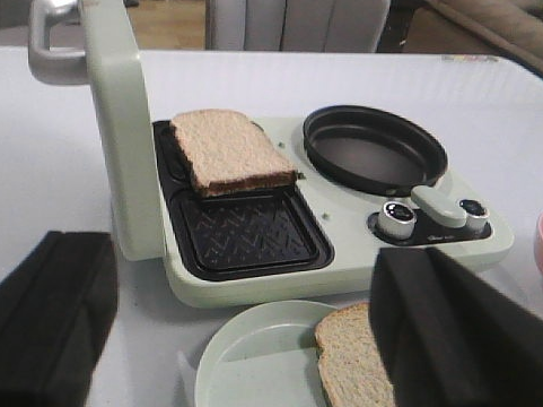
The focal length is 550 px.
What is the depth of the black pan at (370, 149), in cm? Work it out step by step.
True size ≈ 15.8 cm
Edge pixels: (304, 134), (445, 169)
Size in pixels = √((445 − 304)² + (169 − 134)²) = 145 px
Distance = focal length × true size / size in pixels = 550 × 15.8 / 145 = 59.9 cm
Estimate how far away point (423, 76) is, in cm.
102.0
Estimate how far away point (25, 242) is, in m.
0.527
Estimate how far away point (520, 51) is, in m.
1.597
